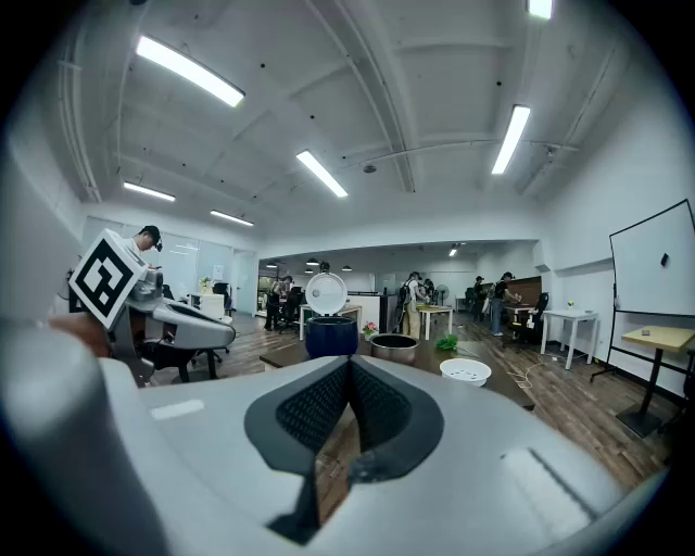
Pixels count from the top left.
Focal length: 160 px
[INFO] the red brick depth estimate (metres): Red brick not found
[INFO] cooker (x, y): [331, 336]
